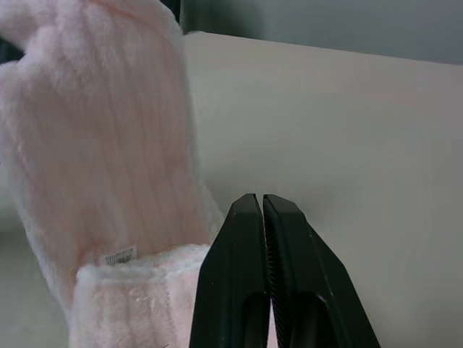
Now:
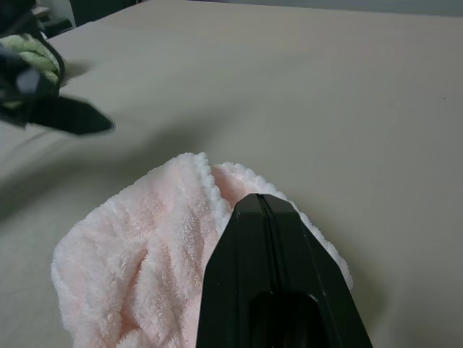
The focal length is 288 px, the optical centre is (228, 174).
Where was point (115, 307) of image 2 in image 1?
out of view
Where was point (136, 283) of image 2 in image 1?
out of view
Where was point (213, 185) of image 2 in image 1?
hidden
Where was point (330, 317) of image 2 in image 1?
on the gripper
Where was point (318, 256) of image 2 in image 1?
on the gripper
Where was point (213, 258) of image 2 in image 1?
on the gripper
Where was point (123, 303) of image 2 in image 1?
out of view
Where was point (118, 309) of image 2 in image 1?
out of view
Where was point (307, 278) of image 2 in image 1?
on the gripper
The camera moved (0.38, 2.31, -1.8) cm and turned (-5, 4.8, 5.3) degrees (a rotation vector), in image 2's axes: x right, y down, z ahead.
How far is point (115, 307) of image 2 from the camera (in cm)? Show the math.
Match in image 1: out of view, so can't triangulate
Estimated depth ~ 11.6 cm
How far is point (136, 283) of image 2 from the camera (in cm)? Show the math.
Match in image 1: out of view, so can't triangulate
Estimated depth ~ 12.4 cm
